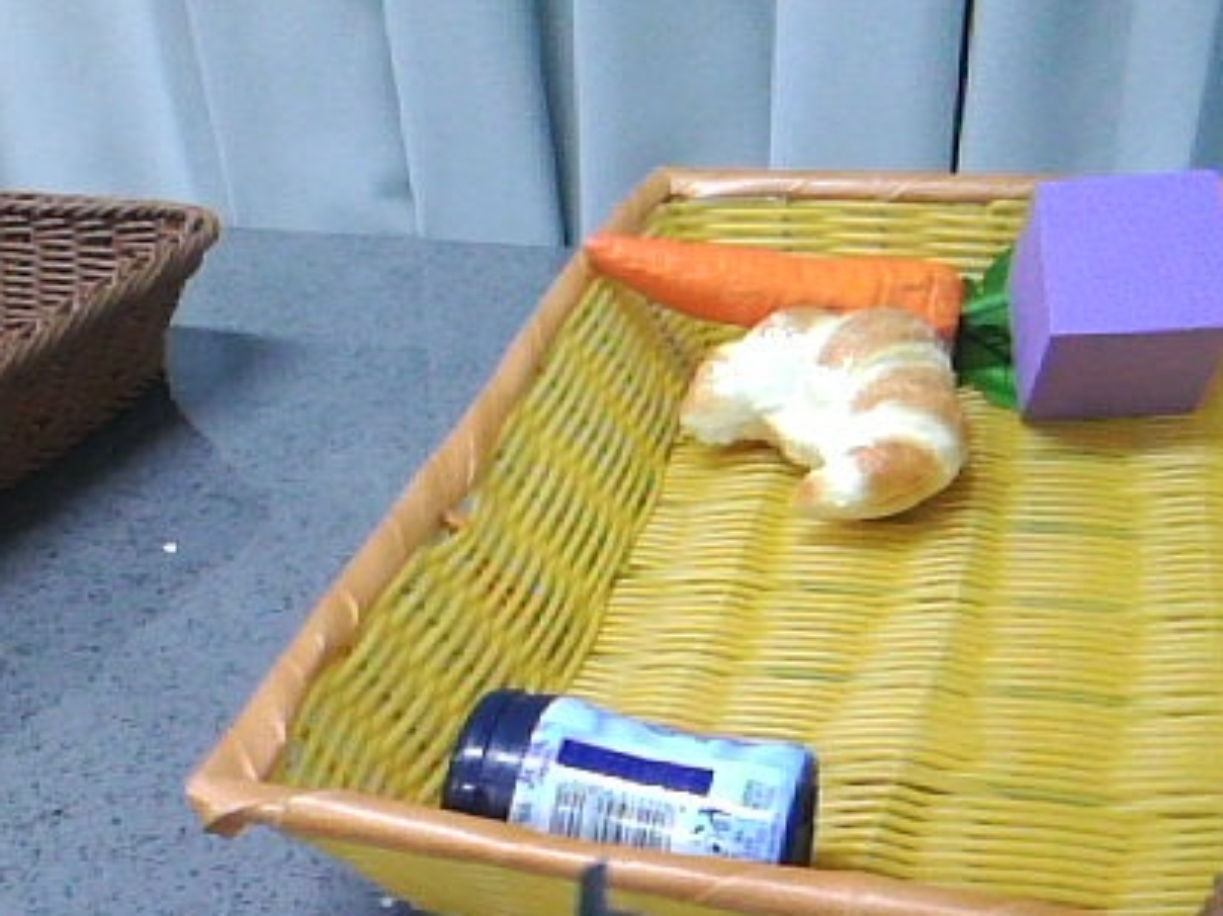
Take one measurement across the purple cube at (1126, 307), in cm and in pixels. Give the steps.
Real size ≈ 7.8 cm
Edge pixels: (1121, 177), (1131, 413)
Apparent size = √((1131 − 1121)² + (413 − 177)²) = 236 px
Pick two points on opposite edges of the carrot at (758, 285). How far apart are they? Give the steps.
Real size ≈ 12.9 cm
Edge pixels: (603, 273), (960, 302)
Apparent size = √((960 − 603)² + (302 − 273)²) = 358 px
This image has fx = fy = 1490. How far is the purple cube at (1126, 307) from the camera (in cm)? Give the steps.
Distance = focal length × real size ÷ apparent size = 1490 × 7.8 ÷ 236 = 49.2 cm
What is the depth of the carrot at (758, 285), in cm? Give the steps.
Distance = focal length × real size ÷ apparent size = 1490 × 12.9 ÷ 358 = 53.7 cm
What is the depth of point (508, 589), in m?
0.433
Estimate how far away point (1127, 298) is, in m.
0.482
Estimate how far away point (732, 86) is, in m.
0.722
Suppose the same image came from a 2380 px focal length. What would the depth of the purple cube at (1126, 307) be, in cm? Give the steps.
Distance = focal length × real size ÷ apparent size = 2380 × 7.8 ÷ 236 = 78.7 cm
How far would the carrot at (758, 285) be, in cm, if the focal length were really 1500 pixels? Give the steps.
Distance = focal length × real size ÷ apparent size = 1500 × 12.9 ÷ 358 = 54.1 cm
